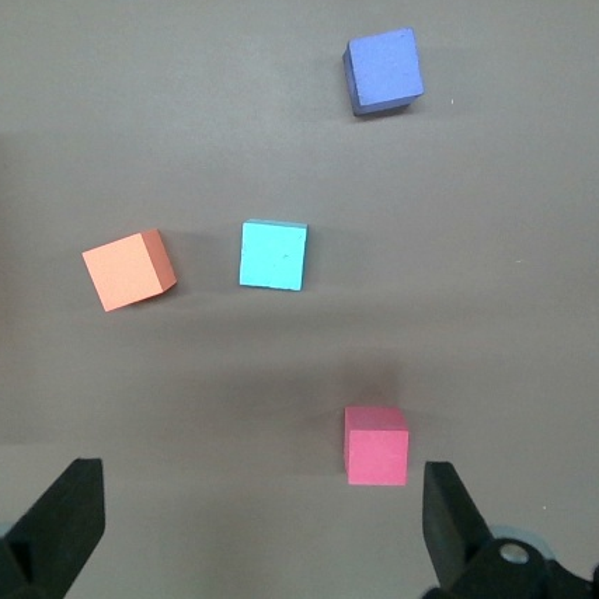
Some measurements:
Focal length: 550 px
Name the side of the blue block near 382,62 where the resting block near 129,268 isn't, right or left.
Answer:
Right
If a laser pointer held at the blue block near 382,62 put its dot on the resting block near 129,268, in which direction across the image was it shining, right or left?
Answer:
Left
